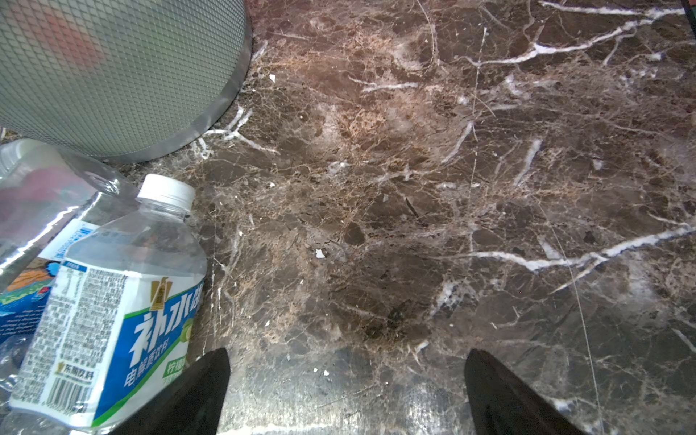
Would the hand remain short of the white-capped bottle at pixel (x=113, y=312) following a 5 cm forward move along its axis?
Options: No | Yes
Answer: No
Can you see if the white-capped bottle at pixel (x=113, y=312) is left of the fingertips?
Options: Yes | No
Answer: Yes
